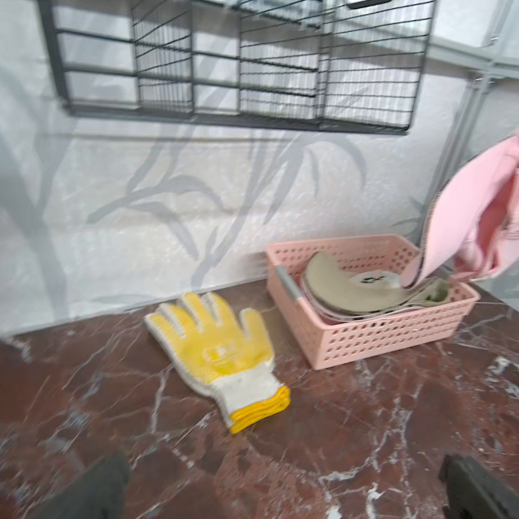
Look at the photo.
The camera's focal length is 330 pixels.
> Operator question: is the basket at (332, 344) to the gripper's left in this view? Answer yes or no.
No.
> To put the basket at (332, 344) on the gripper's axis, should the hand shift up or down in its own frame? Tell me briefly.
Move the gripper down.
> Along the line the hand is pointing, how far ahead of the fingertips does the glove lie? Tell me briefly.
Looks like 0.289 m.
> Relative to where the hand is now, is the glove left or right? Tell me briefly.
That's left.
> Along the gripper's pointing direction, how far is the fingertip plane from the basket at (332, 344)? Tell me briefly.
Close to 0.290 m.
